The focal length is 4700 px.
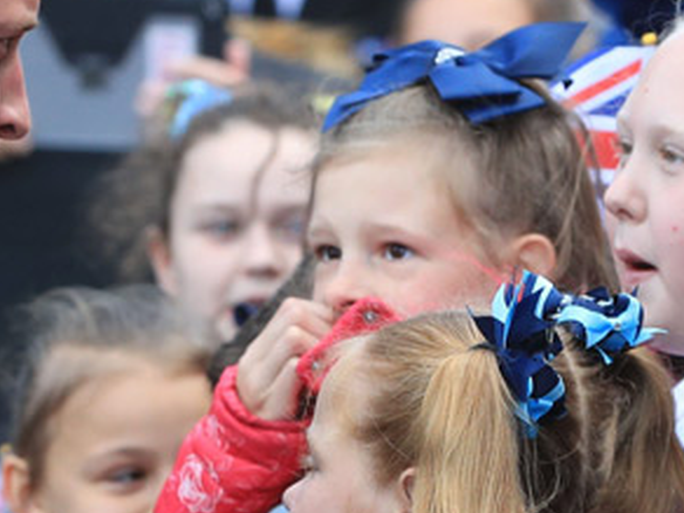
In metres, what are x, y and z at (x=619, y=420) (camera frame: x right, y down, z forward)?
(0.32, 0.19, 5.45)

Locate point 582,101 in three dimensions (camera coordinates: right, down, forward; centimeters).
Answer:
(37, -24, 731)

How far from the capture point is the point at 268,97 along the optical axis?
880 cm

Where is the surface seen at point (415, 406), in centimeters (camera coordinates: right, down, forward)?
(9, 17, 545)

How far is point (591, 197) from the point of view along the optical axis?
7061 millimetres

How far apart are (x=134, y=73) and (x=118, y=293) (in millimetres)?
1826

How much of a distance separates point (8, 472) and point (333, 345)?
2230 millimetres

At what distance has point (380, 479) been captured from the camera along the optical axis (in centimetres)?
547

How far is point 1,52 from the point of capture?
6.00 meters

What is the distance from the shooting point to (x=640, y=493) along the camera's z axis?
5.43m

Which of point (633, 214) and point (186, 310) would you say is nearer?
point (633, 214)

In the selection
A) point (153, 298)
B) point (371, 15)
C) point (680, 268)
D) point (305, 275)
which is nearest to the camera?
point (680, 268)

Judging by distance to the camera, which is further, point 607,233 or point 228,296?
point 228,296

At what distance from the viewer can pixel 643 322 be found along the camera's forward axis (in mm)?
5685

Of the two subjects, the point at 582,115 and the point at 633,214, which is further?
the point at 582,115

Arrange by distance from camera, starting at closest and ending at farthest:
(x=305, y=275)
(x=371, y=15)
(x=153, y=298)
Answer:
(x=305, y=275), (x=153, y=298), (x=371, y=15)

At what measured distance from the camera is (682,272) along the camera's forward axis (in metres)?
5.93

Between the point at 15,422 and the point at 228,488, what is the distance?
2.19 metres

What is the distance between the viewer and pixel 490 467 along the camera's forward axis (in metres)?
5.30

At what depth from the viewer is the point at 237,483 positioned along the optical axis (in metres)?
5.99

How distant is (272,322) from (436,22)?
15.3 ft

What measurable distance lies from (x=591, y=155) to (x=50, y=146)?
3.09 metres

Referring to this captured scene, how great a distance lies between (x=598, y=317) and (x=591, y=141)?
198 cm
